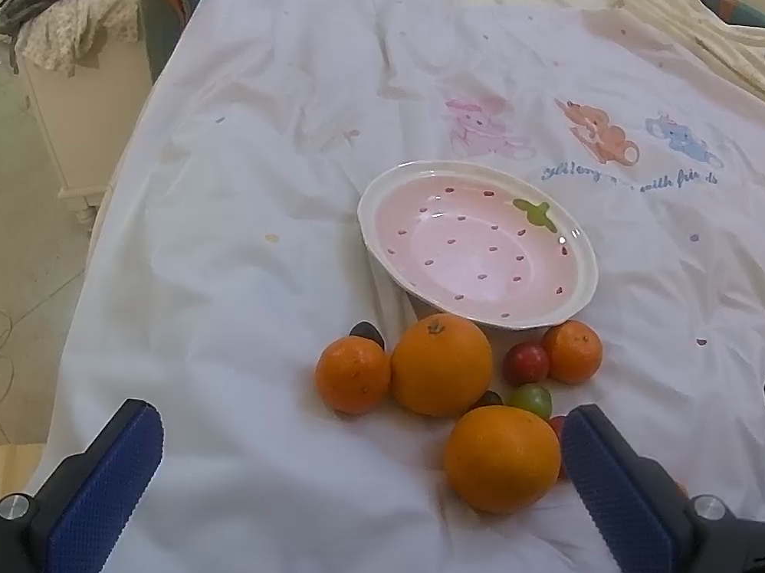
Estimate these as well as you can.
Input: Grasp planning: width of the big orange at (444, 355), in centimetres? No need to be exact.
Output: Best guess: 6 centimetres.
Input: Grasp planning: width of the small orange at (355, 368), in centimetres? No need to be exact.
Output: Best guess: 4 centimetres.
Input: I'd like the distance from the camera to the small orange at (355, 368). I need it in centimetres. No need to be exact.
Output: About 25 centimetres from the camera.
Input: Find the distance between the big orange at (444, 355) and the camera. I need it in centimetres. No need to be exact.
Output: Looks like 26 centimetres.
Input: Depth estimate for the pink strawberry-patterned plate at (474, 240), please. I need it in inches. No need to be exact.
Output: Approximately 16 inches.
